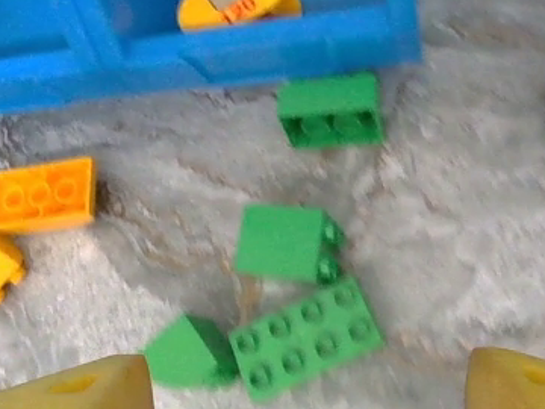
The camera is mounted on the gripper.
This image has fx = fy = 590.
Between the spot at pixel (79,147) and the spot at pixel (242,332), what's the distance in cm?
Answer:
16 cm.
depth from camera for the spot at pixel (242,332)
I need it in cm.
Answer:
27 cm.
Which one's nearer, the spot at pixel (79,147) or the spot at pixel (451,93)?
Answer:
The spot at pixel (451,93).
